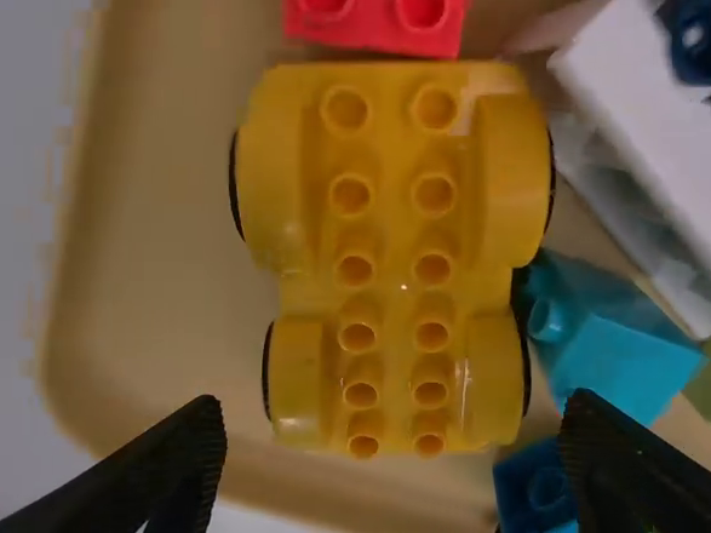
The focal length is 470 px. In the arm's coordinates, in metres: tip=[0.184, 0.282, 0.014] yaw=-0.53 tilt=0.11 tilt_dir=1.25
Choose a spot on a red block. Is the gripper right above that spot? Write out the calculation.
Red block: at (379, 0)
Where the gripper would land: (395, 389)
Gap right in the picture ≈ -0.002 m
Gap up in the picture ≈ 0.077 m
Picture right, in the arm's axes = (cos(yaw), sin(yaw)) = (cos(-0.53), sin(-0.53)) = (0.863, -0.506)
Picture up, in the arm's axes = (-sin(yaw), cos(yaw)) = (0.506, 0.863)
Move = gap right × picture right + gap up × picture up = -0.002 × (0.863, -0.506) + 0.077 × (0.506, 0.863) = (0.037, 0.067) m
New position = tip + move = (0.184, 0.282) + (0.037, 0.067) = (0.221, 0.349) m
Length of the move = √(0.037² + 0.067²) = 0.077 m
Lined up (within 0.02 m)? 0.077 ≥ 0.02, so no
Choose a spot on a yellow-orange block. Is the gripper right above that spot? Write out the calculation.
Yellow-orange block: at (394, 181)
Where the gripper would land: (395, 389)
Gap right in the picture ≈ 0.000 m
Gap up in the picture ≈ 0.047 m
Picture right, in the arm's axes = (cos(yaw), sin(yaw)) = (cos(-0.53), sin(-0.53)) = (0.863, -0.506)
Picture up, in the arm's axes = (-sin(yaw), cos(yaw)) = (0.506, 0.863)
Move = gap right × picture right + gap up × picture up = 0.000 × (0.863, -0.506) + 0.047 × (0.506, 0.863) = (0.024, 0.041) m
New position = tip + move = (0.184, 0.282) + (0.024, 0.041) = (0.208, 0.323) m
Length of the move = √(0.024² + 0.041²) = 0.048 m
Lined up (within 0.02 m)? 0.048 ≥ 0.02, so no
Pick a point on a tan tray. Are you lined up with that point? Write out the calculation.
Tan tray: at (165, 308)
Where the gripper would land: (395, 389)
Gap right in the picture ≈ -0.066 m
Gap up in the picture ≈ 0.003 m
Picture right, in the arm's axes = (cos(yaw), sin(yaw)) = (cos(-0.53), sin(-0.53)) = (0.863, -0.506)
Picture up, in the arm's axes = (-sin(yaw), cos(yaw)) = (0.506, 0.863)
Move = gap right × picture right + gap up × picture up = -0.066 × (0.863, -0.506) + 0.003 × (0.506, 0.863) = (-0.055, 0.036) m
New position = tip + move = (0.184, 0.282) + (-0.055, 0.036) = (0.129, 0.318) m
Length of the move = √((-0.055)² + 0.036²) = 0.066 m
Lined up (within 0.02 m)? 0.066 ≥ 0.02, so no
